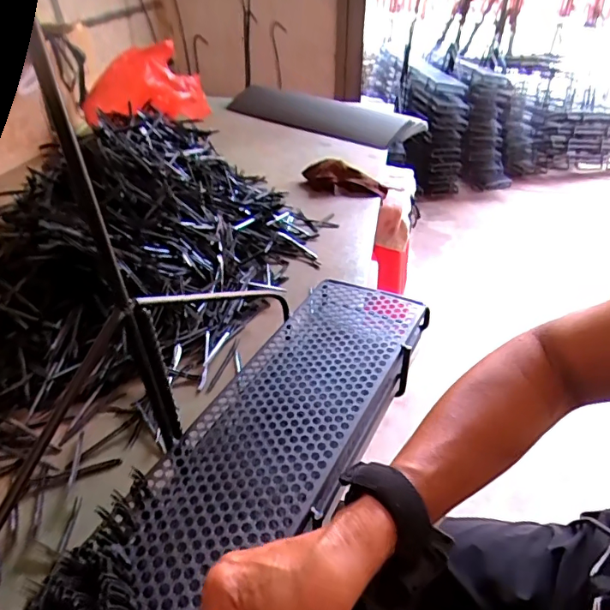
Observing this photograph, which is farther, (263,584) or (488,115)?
(488,115)

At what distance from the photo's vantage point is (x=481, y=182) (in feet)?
6.697

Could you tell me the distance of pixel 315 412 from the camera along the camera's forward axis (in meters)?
0.467

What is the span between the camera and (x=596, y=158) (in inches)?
92.85

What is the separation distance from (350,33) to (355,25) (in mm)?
31

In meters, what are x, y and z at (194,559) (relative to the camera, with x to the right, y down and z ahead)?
(-0.083, 0.190, 0.359)

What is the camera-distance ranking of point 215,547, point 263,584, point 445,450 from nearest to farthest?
point 263,584
point 445,450
point 215,547

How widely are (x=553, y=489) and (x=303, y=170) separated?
0.888m

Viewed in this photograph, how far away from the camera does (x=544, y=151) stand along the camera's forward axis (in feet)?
7.424

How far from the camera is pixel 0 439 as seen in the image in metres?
0.550

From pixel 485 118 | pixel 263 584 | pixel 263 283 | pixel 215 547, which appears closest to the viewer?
pixel 263 584

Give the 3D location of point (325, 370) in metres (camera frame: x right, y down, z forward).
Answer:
(0.021, 0.069, 0.507)

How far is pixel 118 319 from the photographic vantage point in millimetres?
360

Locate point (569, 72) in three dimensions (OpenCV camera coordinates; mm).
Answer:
(1314, -1156, 2388)

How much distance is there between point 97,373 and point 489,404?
462 mm

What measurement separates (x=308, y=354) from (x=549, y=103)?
2.381m

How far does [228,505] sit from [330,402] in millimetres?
138

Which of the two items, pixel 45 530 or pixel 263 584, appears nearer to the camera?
pixel 263 584

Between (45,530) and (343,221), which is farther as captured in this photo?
(343,221)

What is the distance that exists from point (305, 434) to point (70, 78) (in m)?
1.193

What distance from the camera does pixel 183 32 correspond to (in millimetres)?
1878

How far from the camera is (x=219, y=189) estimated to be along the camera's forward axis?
0.882m

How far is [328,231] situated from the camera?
0.898 m
